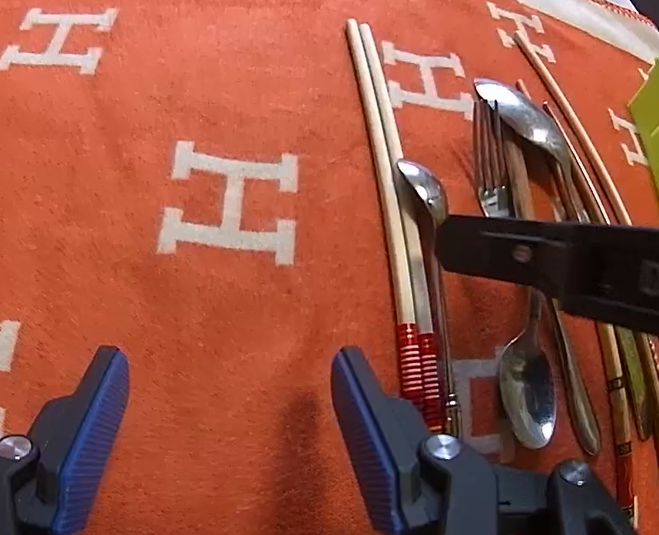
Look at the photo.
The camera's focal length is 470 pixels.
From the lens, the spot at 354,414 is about 4 in away.
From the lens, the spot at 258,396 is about 6 in away.
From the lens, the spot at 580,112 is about 10 in away.
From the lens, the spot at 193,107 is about 7 in away.
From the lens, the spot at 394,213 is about 7 in away.
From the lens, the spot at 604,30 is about 13 in away.
